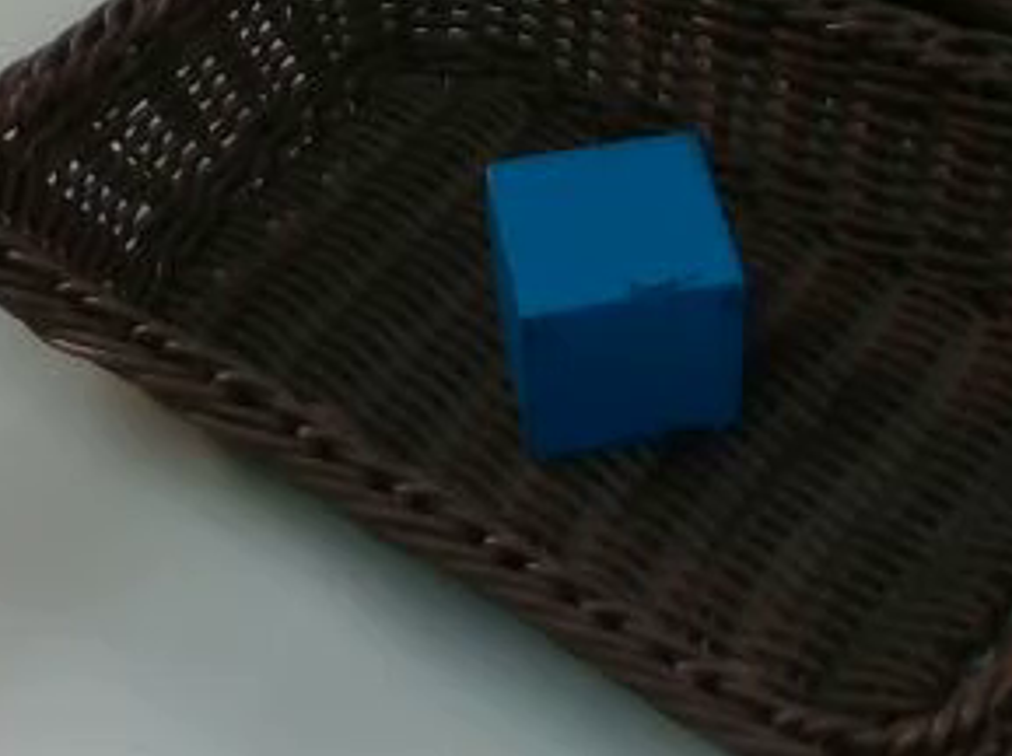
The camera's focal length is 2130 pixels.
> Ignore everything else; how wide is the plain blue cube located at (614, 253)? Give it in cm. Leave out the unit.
5.1
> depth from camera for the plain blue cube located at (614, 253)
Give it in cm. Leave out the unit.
46.3
